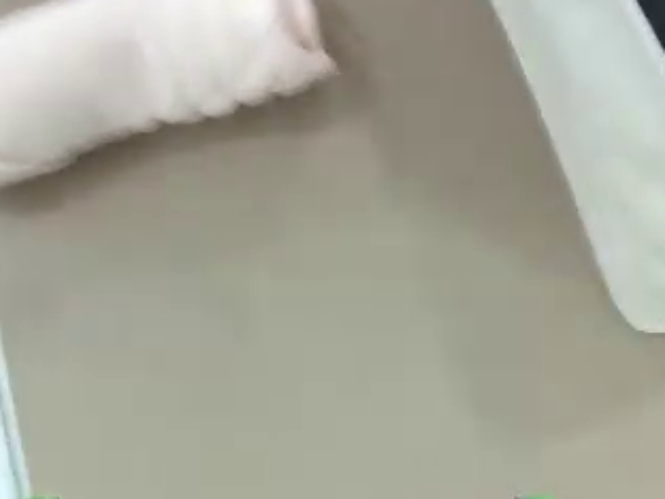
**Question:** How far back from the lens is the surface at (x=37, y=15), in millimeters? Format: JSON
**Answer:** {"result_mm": 360}

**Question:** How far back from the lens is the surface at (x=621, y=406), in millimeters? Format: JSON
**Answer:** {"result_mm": 358}

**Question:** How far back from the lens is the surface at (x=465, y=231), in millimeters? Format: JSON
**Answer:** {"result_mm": 389}

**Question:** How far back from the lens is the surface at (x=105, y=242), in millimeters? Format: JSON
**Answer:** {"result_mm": 406}

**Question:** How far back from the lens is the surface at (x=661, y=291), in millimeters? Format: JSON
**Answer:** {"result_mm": 324}

